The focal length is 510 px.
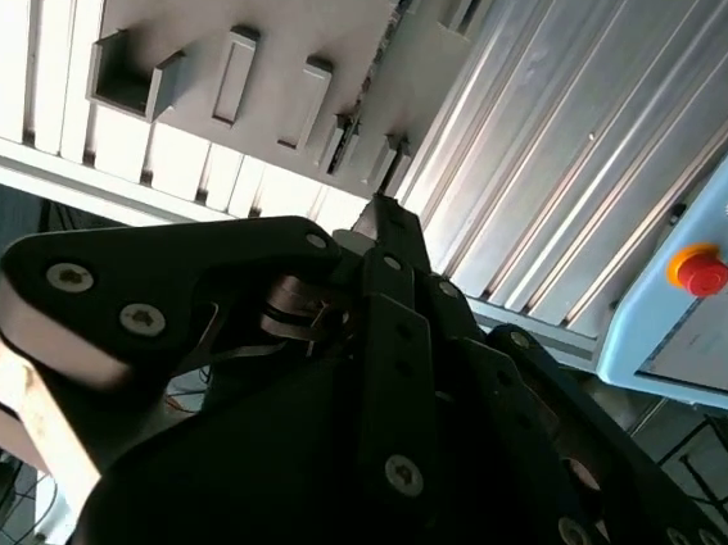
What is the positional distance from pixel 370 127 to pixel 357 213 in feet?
0.225

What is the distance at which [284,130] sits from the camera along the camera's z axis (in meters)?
0.328

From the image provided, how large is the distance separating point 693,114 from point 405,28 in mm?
205

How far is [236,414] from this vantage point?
0.237 ft

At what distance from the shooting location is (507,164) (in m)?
0.359

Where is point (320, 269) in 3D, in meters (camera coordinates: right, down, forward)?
(-0.010, -0.001, 0.114)

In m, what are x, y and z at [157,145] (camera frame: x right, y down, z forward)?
(-0.143, -0.088, 0.345)

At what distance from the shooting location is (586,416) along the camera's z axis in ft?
0.353

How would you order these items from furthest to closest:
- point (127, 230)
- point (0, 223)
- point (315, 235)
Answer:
point (0, 223) → point (315, 235) → point (127, 230)

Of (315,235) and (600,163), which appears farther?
(600,163)

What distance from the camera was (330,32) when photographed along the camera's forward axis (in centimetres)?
29.9

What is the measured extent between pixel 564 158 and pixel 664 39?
9.0cm

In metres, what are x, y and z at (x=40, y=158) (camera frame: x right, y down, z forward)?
(-0.226, -0.080, 0.346)

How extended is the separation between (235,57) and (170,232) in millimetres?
238

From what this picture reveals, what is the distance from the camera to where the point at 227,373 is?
100mm

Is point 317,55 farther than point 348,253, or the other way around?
point 317,55

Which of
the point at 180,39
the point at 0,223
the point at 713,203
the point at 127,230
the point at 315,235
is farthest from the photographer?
the point at 0,223

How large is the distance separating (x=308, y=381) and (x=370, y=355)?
0.011 meters

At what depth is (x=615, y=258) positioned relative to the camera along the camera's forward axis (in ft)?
1.333

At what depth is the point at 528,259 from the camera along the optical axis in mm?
406

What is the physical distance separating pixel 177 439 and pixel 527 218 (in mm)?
357

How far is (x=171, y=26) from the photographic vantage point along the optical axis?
29.5 centimetres

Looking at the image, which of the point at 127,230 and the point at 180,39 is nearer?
the point at 127,230
